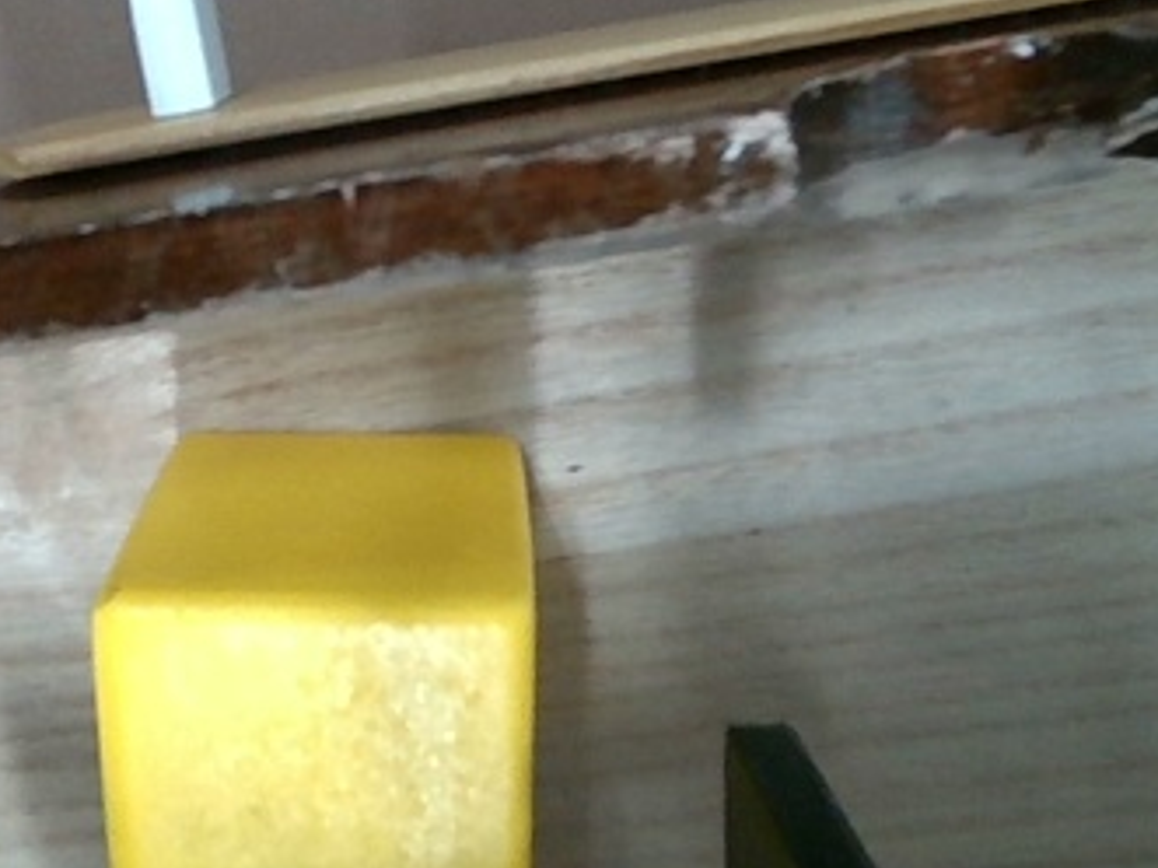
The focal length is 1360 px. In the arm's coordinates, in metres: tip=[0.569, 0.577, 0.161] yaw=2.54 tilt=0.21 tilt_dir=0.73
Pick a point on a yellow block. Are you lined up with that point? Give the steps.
Yellow block: pixel (313, 624)
Going straight down, the gripper lands at: (329, 754)
Gap right in the picture ≈ 0.000 m
Gap up in the picture ≈ 0.026 m
Picture right, in the arm's axes = (cos(yaw), sin(yaw)) = (cos(2.54), sin(2.54)) = (-0.824, 0.566)
Picture up, in the arm's axes = (-sin(yaw), cos(yaw)) = (-0.566, -0.824)
Move = gap right × picture right + gap up × picture up = 0.000 × (-0.824, 0.566) + 0.026 × (-0.566, -0.824) = (-0.015, -0.021) m
Target = tip + move = (0.569, 0.577) + (-0.015, -0.021) = (0.554, 0.556) m
Distance to move = √((-0.015)² + (-0.021)²) = 0.026 m
Lined up (within 0.02 m)? 0.026 ≥ 0.02, so no
